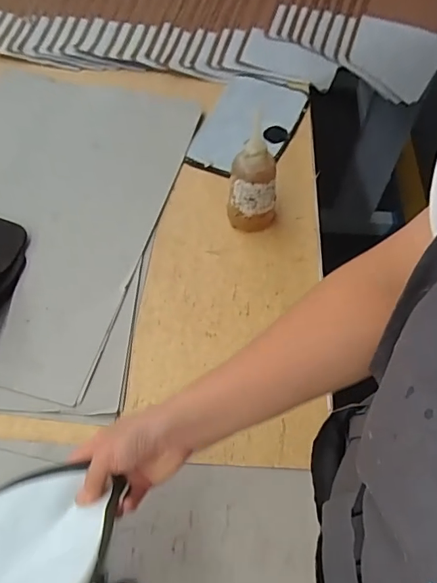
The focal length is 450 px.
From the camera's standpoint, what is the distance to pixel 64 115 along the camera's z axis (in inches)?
28.76

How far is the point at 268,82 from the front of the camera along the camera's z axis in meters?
0.84

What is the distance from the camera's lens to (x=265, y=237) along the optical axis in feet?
2.20

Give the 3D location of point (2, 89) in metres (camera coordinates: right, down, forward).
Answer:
(-0.346, -0.306, 0.781)

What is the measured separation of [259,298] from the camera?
607 millimetres

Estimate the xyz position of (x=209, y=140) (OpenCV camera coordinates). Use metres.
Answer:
(-0.017, -0.221, 0.774)

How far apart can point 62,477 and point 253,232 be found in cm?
43.2

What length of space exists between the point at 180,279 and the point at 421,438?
0.46m

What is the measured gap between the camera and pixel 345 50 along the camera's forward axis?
90.0cm

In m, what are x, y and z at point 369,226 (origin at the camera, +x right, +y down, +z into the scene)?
(0.476, -0.182, 1.557)

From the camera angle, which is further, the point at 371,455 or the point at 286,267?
the point at 286,267

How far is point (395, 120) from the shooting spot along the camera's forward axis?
4.437 feet

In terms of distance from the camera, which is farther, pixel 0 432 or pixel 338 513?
pixel 0 432

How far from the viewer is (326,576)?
36.2 cm

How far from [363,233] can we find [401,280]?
4.236 ft

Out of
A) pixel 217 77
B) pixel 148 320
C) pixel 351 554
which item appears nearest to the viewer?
pixel 351 554

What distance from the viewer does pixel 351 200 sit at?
4.986ft

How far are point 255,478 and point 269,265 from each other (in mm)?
292

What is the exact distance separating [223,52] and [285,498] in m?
0.75

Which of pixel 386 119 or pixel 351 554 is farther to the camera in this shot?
pixel 386 119

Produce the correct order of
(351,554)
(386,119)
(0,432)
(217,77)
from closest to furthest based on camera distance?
(351,554)
(0,432)
(217,77)
(386,119)

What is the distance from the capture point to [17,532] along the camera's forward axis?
32.4cm

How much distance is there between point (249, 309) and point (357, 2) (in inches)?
25.80
